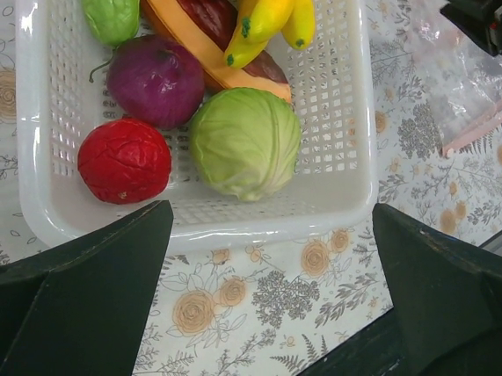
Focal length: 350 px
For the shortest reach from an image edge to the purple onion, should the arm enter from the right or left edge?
Left.
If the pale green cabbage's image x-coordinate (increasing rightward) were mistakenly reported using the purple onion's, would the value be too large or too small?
Too small.
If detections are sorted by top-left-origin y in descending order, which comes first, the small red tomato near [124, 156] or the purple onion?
The small red tomato.
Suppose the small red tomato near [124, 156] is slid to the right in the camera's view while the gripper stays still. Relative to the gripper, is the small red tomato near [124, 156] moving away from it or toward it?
Toward it.
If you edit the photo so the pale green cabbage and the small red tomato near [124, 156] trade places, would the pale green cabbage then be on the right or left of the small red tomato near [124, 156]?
Left.
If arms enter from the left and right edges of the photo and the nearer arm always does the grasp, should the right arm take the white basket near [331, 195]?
Yes.
